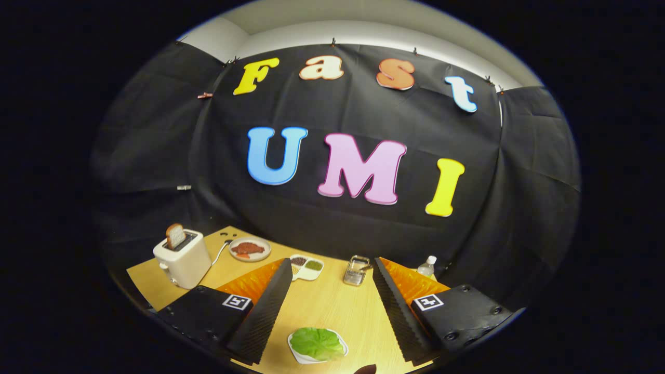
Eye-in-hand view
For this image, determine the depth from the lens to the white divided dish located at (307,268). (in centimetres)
61.9

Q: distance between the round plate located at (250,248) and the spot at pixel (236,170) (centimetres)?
48.9

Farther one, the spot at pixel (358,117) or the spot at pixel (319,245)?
spot at pixel (319,245)

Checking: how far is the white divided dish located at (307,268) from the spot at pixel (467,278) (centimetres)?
100.5

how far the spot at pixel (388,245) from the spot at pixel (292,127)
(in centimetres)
79.7

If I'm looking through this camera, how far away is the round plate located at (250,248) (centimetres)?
67.3

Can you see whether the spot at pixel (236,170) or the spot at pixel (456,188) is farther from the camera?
spot at pixel (236,170)

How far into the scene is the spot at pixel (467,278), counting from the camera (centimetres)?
71.7

